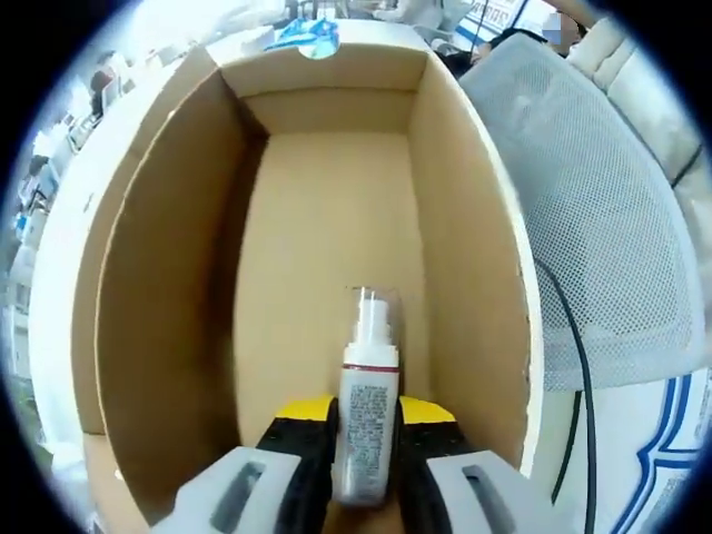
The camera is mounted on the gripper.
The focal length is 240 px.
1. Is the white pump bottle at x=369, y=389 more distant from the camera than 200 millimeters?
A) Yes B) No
B)
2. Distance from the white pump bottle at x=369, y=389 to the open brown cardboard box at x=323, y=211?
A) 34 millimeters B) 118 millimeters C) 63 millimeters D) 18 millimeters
B)
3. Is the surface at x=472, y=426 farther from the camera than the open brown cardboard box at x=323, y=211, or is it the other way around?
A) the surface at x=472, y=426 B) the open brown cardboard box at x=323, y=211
B)
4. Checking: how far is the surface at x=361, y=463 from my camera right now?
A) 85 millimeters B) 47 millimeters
A)
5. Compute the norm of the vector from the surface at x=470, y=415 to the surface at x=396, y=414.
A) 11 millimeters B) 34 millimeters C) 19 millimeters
B)
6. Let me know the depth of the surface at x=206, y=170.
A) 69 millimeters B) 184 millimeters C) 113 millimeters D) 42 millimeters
C)
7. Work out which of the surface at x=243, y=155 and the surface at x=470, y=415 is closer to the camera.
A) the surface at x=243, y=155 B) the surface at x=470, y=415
B)
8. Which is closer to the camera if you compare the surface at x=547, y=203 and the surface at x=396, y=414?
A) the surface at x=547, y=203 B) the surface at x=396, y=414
B)
